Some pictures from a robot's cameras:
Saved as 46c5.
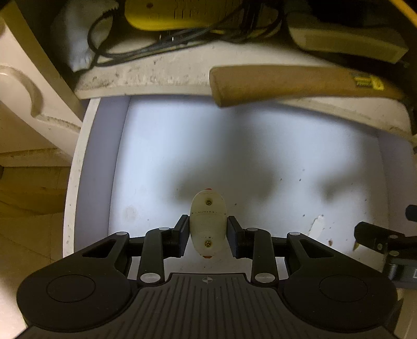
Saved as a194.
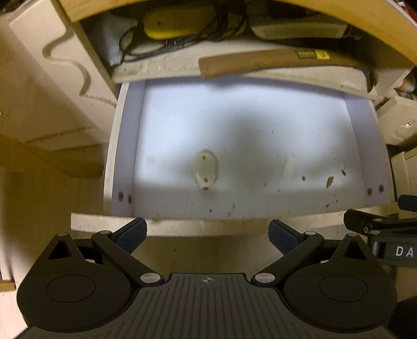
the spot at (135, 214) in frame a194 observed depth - 27.0 cm
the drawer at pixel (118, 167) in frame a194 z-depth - 22.7 cm
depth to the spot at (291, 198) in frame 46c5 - 20.7 cm
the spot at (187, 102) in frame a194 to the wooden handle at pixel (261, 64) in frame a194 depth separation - 10.3 cm
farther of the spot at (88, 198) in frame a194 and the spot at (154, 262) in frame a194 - the spot at (88, 198) in frame a194
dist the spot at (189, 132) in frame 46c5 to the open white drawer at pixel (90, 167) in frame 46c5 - 11.7 cm
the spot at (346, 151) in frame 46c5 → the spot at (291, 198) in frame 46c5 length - 12.2 cm
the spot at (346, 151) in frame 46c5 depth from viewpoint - 22.6 cm
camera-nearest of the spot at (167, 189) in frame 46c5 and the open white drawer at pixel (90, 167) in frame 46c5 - the open white drawer at pixel (90, 167) in frame 46c5
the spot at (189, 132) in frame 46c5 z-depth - 22.1 cm
